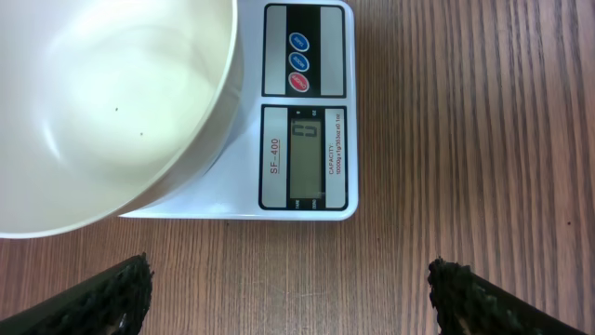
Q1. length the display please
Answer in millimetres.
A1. 51

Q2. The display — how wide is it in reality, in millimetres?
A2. 19

